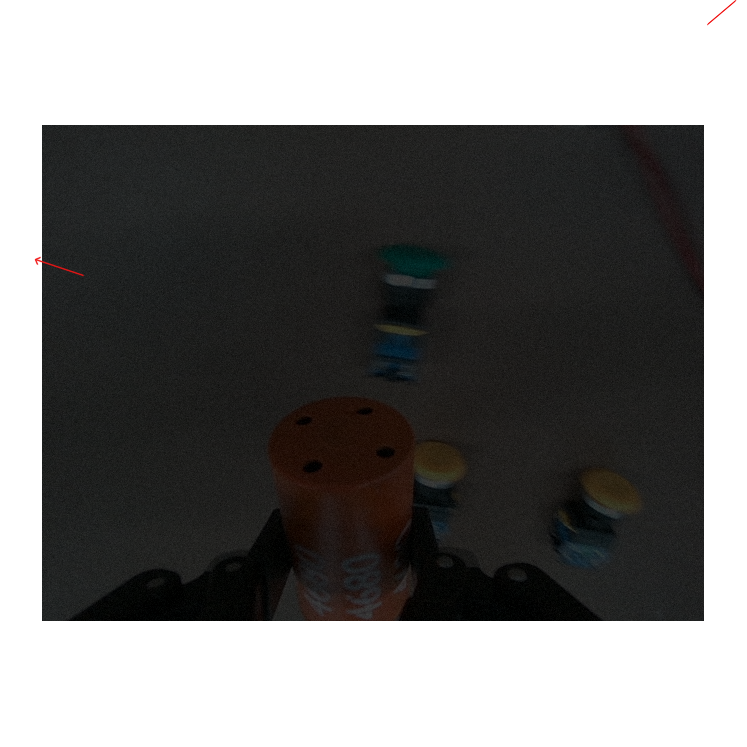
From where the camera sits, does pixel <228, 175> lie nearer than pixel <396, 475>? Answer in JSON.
{"value": false}

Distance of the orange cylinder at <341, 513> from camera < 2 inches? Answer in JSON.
{"value": false}

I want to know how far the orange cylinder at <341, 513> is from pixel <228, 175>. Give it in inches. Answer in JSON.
{"value_in": 8}

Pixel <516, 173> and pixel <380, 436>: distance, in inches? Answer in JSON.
{"value_in": 7}

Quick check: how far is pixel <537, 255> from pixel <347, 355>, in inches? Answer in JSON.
{"value_in": 5}

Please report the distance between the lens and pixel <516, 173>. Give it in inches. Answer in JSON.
{"value_in": 9}

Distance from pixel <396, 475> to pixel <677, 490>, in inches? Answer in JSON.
{"value_in": 12}

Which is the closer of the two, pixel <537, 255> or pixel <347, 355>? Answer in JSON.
{"value": "pixel <537, 255>"}

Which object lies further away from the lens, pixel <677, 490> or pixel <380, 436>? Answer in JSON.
{"value": "pixel <677, 490>"}

